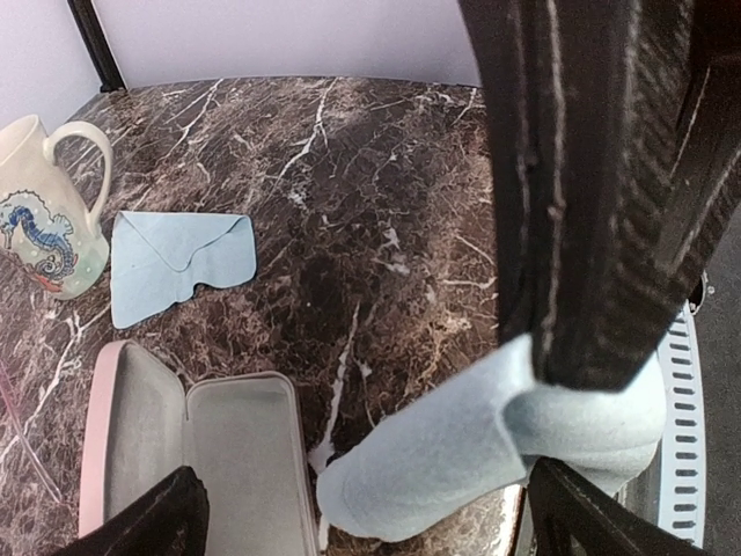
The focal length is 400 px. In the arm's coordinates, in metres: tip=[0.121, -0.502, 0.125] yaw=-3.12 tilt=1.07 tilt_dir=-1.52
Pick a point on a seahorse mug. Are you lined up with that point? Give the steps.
Seahorse mug: at (50, 232)
Spot straight below the gripper: (381, 514)
Error right in the picture ≈ -0.236 m
Error up in the picture ≈ 0.156 m
Picture right, in the arm's axes = (cos(yaw), sin(yaw)) = (cos(-3.12), sin(-3.12)) = (-1.000, -0.022)
Picture up, in the arm's axes = (-sin(yaw), cos(yaw)) = (0.022, -1.000)
Move = error right × picture right + error up × picture up = -0.236 × (-1.000, -0.022) + 0.156 × (0.022, -1.000) = (0.239, -0.151) m
New position = tip + move = (0.121, -0.502) + (0.239, -0.151) = (0.360, -0.653) m
Length of the move = √(0.239² + (-0.151)²) = 0.283 m
Lined up (within 0.02 m)? 0.283 ≥ 0.02, so no
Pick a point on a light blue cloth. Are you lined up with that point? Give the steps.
Light blue cloth: at (166, 254)
Spot straight below the gripper: (381, 514)
Error right in the picture ≈ -0.169 m
Error up in the picture ≈ 0.184 m
Picture right, in the arm's axes = (cos(yaw), sin(yaw)) = (cos(-3.12), sin(-3.12)) = (-1.000, -0.022)
Picture up, in the arm's axes = (-sin(yaw), cos(yaw)) = (0.022, -1.000)
Move = error right × picture right + error up × picture up = -0.169 × (-1.000, -0.022) + 0.184 × (0.022, -1.000) = (0.173, -0.180) m
New position = tip + move = (0.121, -0.502) + (0.173, -0.180) = (0.294, -0.682) m
Length of the move = √(0.173² + (-0.180)²) = 0.250 m
Lined up (within 0.02 m)? 0.250 ≥ 0.02, so no
